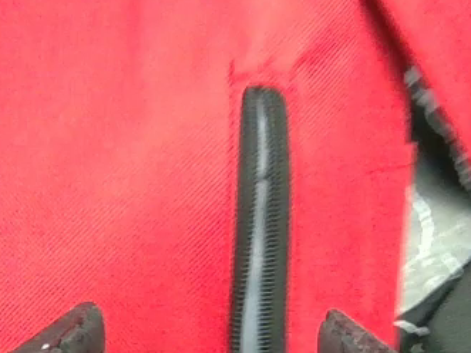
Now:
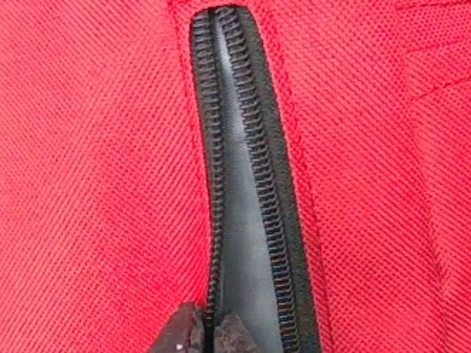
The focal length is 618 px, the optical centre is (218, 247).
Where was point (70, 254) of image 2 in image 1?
[116, 242]
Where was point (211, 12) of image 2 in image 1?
[258, 88]
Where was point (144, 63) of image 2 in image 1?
[206, 115]
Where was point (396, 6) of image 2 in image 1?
[360, 116]
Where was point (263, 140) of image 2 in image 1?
[279, 181]
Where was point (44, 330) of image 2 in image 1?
[78, 302]
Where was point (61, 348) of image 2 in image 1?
hidden
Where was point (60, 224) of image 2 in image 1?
[112, 219]
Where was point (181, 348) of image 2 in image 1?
on the gripper
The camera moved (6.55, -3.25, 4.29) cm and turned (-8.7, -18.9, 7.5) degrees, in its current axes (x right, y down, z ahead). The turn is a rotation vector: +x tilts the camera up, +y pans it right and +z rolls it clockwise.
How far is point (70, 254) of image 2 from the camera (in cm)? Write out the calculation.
Match in image 1: (116, 242)
Lens distortion: small
With the camera's turn undone = (116, 242) rotated by (8.7, 18.9, -7.5) degrees = (315, 147)
Parallax in x = 315 - 70 = 245 px
Pixels from centre = 315 - 218 = 97 px
Depth = (focal length · move right - pixels from centre · move ahead) / parallax = (618 · 6.55 - 97 · 4.29) / 245 = (4047.9 - 416.13) / 245 = 3631.77 / 245 = 14.8 cm
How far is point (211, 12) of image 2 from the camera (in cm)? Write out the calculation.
Match in image 1: (258, 88)
Lens distortion: small
With the camera's turn undone = (258, 88) rotated by (8.7, 18.9, -7.5) degrees = (452, -53)
Parallax in x = 452 - 211 = 241 px
Pixels from centre = 452 - 218 = 234 px
Depth = (focal length · move right - pixels from centre · move ahead) / parallax = (618 · 6.55 - 234 · 4.29) / 241 = (4047.9 - 1003.86) / 241 = 3044.04 / 241 = 12.6 cm
